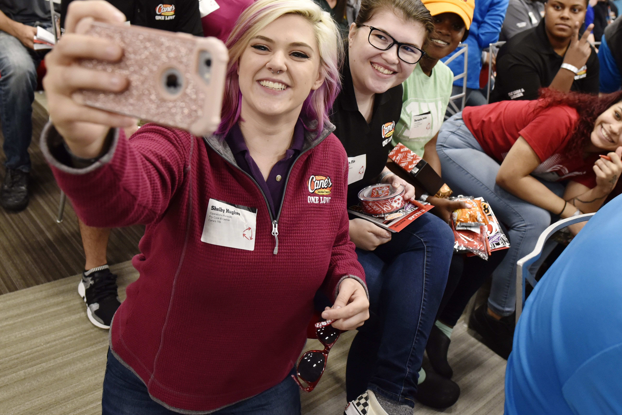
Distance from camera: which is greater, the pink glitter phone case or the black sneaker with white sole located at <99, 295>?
The black sneaker with white sole
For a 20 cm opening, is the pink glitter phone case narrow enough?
Yes
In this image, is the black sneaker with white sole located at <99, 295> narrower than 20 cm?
Yes
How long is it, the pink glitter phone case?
14 cm
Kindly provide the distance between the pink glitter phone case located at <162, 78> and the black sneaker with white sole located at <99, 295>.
116 cm
